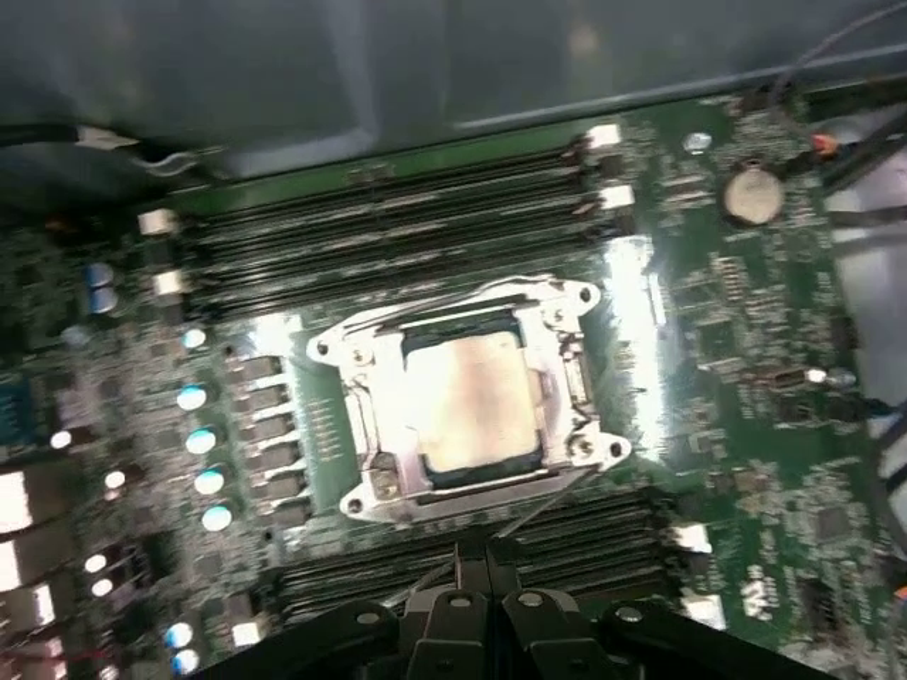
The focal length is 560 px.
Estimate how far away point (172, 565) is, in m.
0.193
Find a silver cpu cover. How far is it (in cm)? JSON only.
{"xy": [492, 395], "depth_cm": 19.1}
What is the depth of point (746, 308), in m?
0.204
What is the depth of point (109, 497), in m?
0.192
